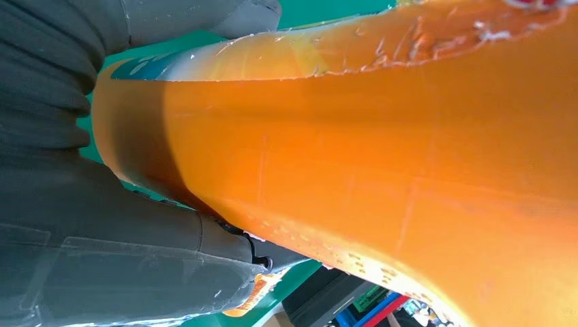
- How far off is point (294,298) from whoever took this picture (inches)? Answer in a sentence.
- The distance between the lens and point (294,298) is 28.9in.
